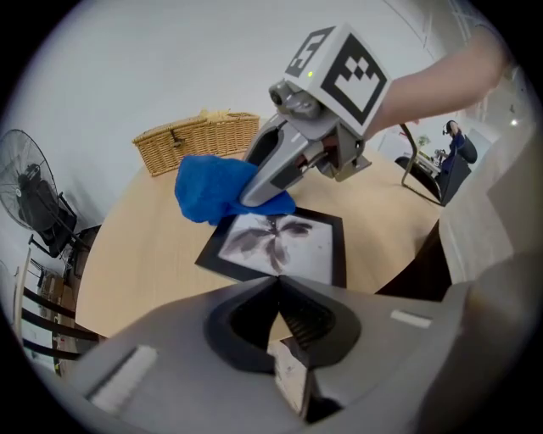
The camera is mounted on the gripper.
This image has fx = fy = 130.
spatial distance the surface at (333, 264) to the surface at (155, 196): 12.4 in.
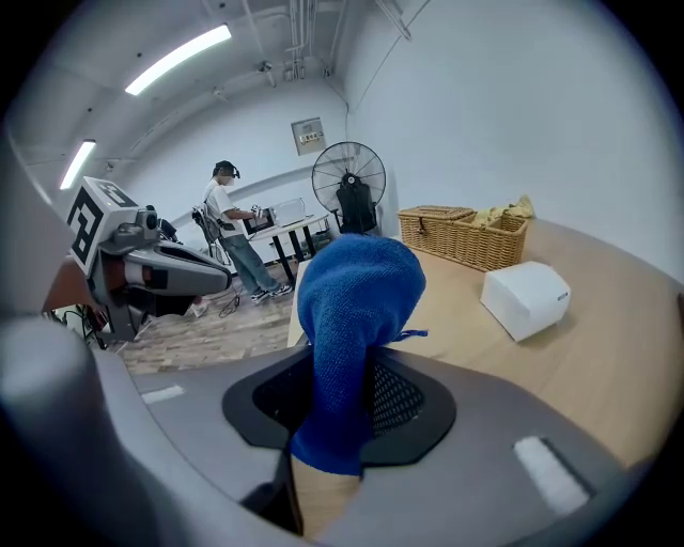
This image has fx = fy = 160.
spatial distance the surface at (207, 271) to the surface at (438, 368): 7.7 in.
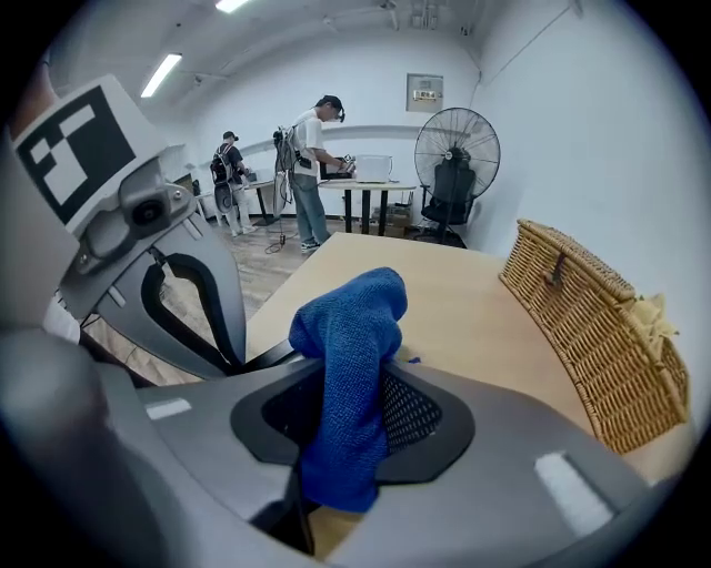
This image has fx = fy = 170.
spatial distance the surface at (303, 171) to the surface at (260, 330): 59.6 in.
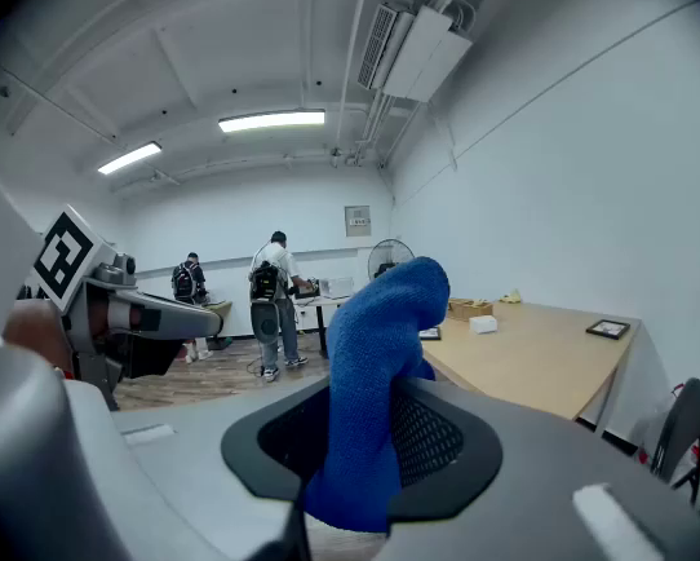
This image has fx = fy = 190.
spatial distance the surface at (532, 265) to the surface at (491, 305): 22.2 in.
